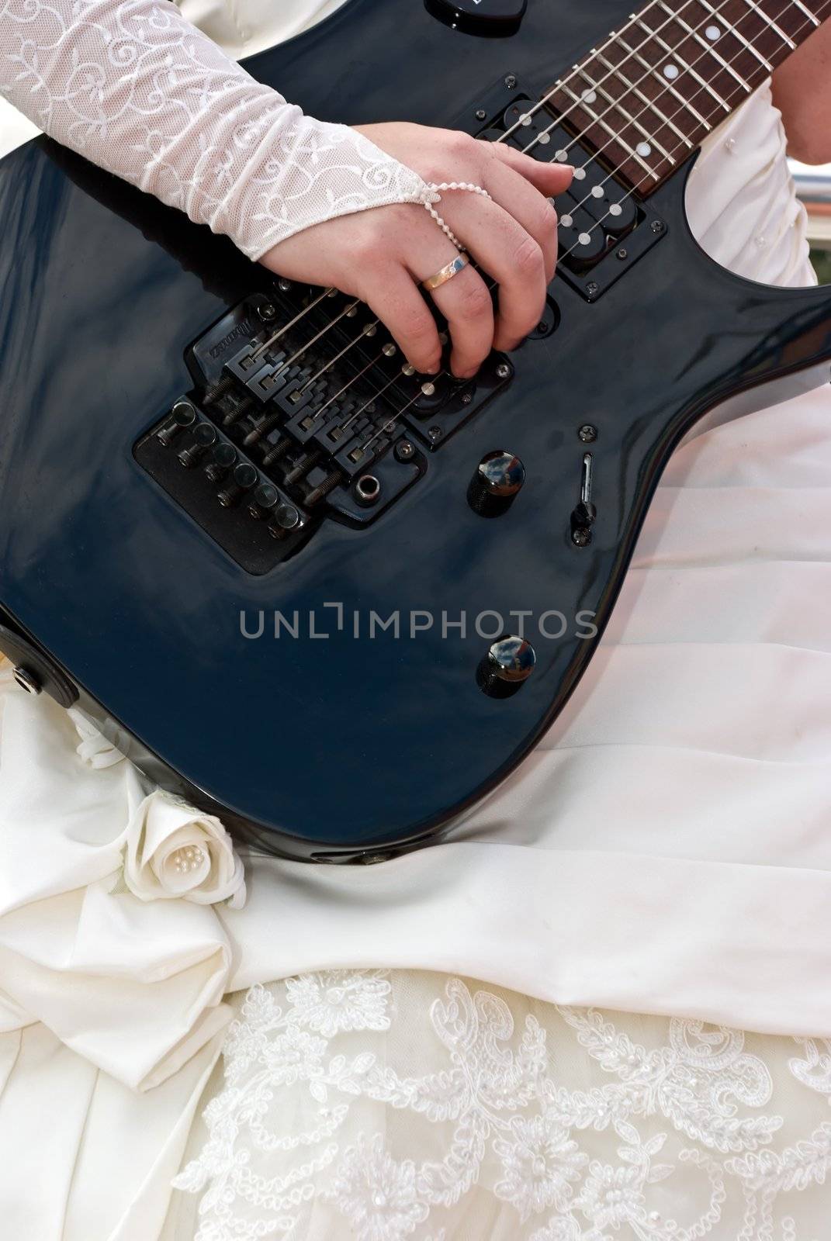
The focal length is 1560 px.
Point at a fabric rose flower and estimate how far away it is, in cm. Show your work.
Location: (180, 855)
Edge pixels: (129, 823), (245, 895)
Size in the image = sqrt((245 - 129)^2 + (895 - 823)^2) = 137 px
Real size: about 5.3 cm
Distance from the camera = focal length * real size / size in the image = 1560 * 5.3 / 137 = 60.4 cm
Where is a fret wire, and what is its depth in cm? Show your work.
Location: (647, 102)
Edge pixels: (600, 56), (692, 146)
Size in the image = sqrt((692 - 600)^2 + (146 - 56)^2) = 129 px
Real size: about 5.8 cm
Distance from the camera = focal length * real size / size in the image = 1560 * 5.8 / 129 = 70.1 cm
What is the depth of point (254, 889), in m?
0.63
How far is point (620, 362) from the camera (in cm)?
67.7
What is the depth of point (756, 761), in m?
0.65
